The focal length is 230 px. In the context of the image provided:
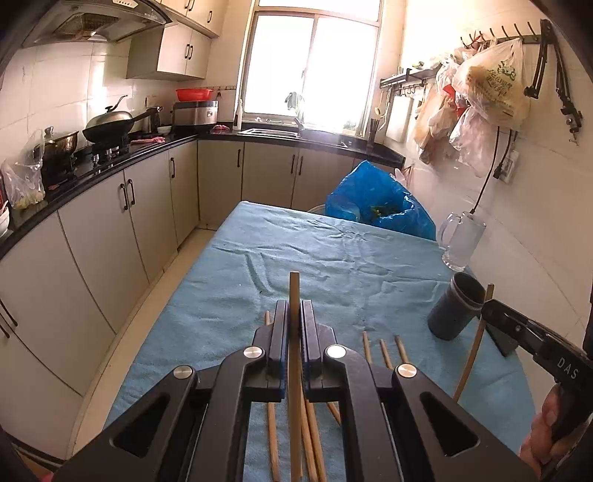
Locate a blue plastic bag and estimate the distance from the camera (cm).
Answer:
(378, 204), 87.5 cm

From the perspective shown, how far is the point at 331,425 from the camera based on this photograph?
7.88 inches

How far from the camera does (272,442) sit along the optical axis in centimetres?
17.5

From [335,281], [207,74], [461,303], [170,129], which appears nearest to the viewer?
[461,303]

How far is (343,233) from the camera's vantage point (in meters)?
0.57

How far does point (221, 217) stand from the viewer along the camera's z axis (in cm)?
171.8

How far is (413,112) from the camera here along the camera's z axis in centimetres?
115.6

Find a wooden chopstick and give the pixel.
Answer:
[295,293]

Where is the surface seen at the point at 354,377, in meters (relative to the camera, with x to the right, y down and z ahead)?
(0.020, 0.043, 0.065)

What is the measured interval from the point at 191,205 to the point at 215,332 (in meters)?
1.50

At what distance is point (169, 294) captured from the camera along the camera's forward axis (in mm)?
1178

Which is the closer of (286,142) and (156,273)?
(156,273)

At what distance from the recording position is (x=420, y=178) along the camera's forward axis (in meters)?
1.11

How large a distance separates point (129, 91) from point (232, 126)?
95.0 cm

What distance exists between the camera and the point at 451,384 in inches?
9.54

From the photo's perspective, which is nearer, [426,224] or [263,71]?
[426,224]

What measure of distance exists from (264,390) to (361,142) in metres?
2.06

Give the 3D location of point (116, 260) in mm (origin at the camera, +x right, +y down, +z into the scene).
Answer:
(-819, 57, 809)

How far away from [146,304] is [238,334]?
1.11 metres
